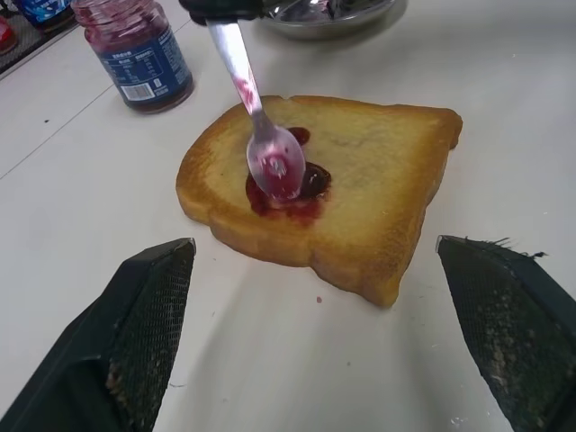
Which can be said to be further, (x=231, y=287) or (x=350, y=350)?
(x=231, y=287)

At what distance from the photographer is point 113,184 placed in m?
0.24

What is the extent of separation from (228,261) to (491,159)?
0.489 ft

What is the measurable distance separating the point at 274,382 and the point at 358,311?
0.147ft

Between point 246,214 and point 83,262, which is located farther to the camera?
point 83,262

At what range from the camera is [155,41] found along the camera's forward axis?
0.799 feet

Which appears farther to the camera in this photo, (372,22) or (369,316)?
(372,22)

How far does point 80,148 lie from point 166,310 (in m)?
0.24

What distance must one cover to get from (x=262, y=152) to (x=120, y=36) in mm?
155

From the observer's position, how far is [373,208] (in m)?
0.15

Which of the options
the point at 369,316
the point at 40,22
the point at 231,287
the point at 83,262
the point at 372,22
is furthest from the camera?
the point at 40,22

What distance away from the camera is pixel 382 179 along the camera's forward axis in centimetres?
16.4

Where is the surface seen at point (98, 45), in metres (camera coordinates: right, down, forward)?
(-0.126, -0.115, 0.235)

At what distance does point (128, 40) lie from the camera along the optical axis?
23.4 centimetres

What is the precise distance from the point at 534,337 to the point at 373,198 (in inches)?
3.95

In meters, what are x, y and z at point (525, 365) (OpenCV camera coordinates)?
(0.044, 0.027, 0.065)

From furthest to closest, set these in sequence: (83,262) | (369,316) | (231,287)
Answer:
(83,262)
(231,287)
(369,316)

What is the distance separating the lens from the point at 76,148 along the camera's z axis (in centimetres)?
27.2

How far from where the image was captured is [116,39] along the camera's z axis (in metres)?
0.23

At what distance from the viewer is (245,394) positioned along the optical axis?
14.0cm

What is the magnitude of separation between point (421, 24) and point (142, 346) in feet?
1.03

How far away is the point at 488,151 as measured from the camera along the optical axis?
7.62 inches

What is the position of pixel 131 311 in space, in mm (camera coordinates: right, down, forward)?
(-28, 17, 64)
